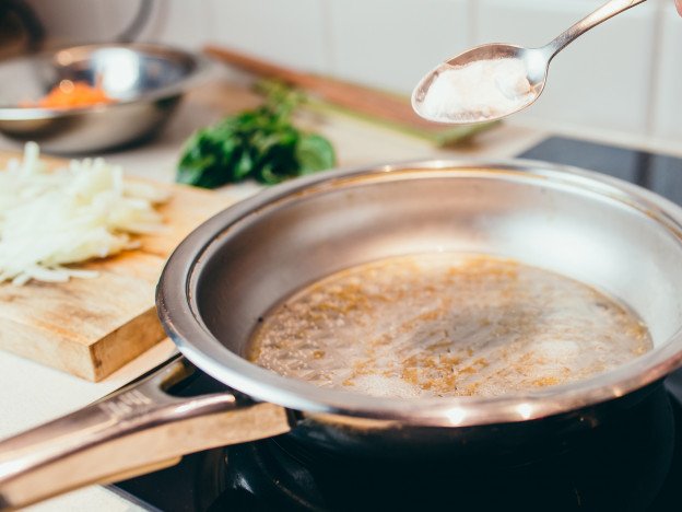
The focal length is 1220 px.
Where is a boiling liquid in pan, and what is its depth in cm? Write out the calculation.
Position in the image: (448, 329)
Endpoints: (255, 336), (645, 329)
Span in the image = sqrt((645 - 255)**2 + (336 - 329)**2) = 390 px
Real span ~ 18.8 cm
Distance = focal length * real span / span in the image = 1220 * 18.8 / 390 = 58.8 cm
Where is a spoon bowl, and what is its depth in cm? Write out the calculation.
Position in the image: (482, 94)
Endpoints: (411, 97), (547, 66)
Span in the image = sqrt((547 - 411)**2 + (97 - 66)**2) = 139 px
Real span ~ 6.9 cm
Distance = focal length * real span / span in the image = 1220 * 6.9 / 139 = 60.6 cm
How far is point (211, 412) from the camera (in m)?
0.458
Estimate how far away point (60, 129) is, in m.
0.797
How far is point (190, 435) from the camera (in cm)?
45.8
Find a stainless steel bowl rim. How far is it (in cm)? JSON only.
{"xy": [445, 409], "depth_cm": 45.1}
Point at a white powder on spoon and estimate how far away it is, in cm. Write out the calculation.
Position in the image: (478, 91)
Endpoints: (421, 104), (528, 80)
Span in the image = sqrt((528 - 421)**2 + (104 - 80)**2) = 110 px
Real span ~ 5.4 cm
Distance = focal length * real span / span in the image = 1220 * 5.4 / 110 = 59.9 cm
